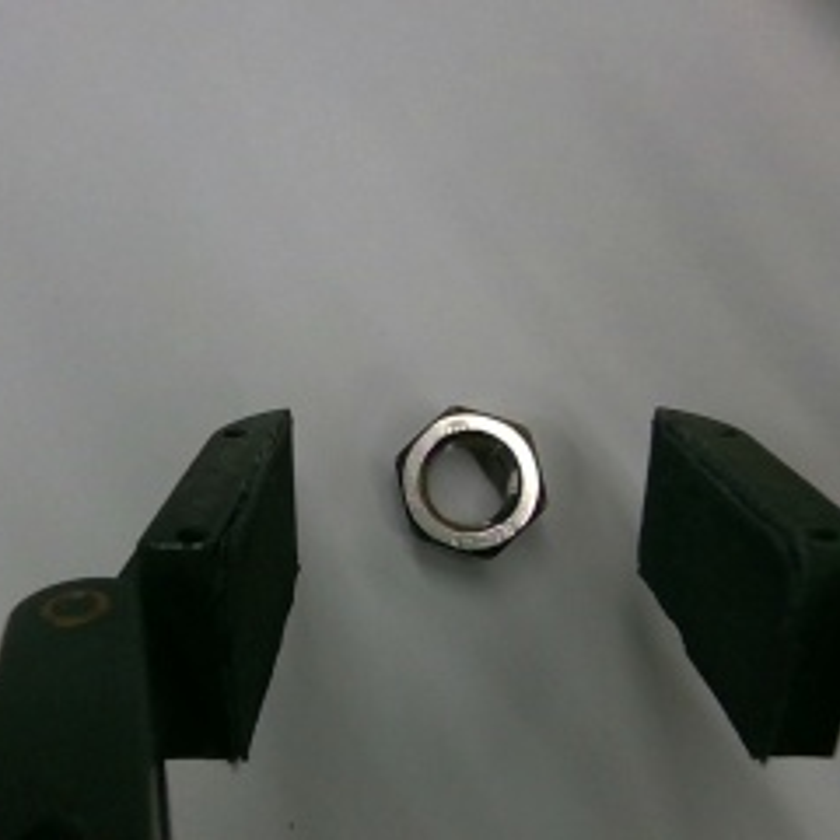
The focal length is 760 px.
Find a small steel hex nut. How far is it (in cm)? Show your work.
Location: (488, 435)
Opposite edges: (419, 534), (523, 430)
Span in the image = √((523 - 419)² + (534 - 430)²) = 147 px
Actual span ≈ 2.2 cm
Distance from the camera = focal length × actual span / span in the image = 760 × 2.2 / 147 = 11.4 cm
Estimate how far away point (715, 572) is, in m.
0.08
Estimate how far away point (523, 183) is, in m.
0.13
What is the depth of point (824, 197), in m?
0.13
